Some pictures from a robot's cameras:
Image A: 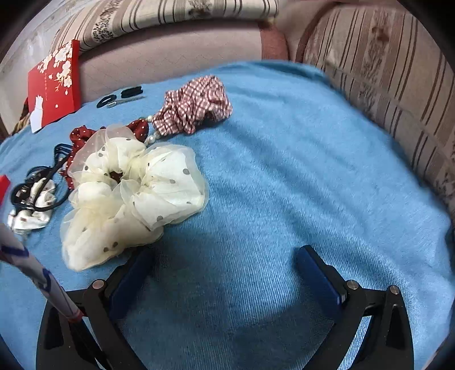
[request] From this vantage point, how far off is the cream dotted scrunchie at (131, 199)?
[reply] 99 mm
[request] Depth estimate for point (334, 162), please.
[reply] 151 mm
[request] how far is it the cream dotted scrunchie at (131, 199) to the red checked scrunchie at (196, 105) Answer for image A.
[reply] 108 mm
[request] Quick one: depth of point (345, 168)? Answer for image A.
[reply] 147 mm
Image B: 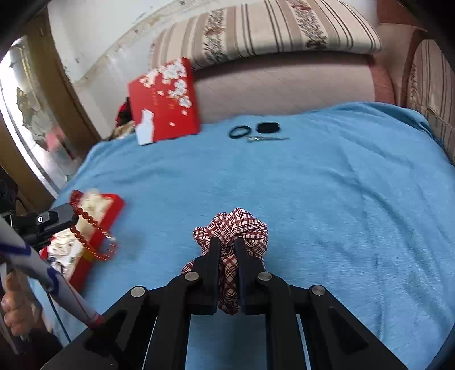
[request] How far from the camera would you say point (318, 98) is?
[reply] 380 mm
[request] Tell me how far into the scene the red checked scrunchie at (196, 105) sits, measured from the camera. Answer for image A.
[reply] 151 mm
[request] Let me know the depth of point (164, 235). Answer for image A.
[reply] 111 mm
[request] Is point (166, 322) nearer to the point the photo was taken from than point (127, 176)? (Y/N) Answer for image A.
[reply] Y
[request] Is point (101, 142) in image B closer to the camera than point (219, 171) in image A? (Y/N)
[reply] N
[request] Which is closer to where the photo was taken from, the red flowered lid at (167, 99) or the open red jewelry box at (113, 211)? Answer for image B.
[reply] The open red jewelry box
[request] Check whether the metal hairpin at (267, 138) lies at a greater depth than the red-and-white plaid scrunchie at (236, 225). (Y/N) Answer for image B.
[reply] Y
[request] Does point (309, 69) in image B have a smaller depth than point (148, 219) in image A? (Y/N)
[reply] N
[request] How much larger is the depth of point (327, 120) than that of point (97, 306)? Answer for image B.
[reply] 156 mm
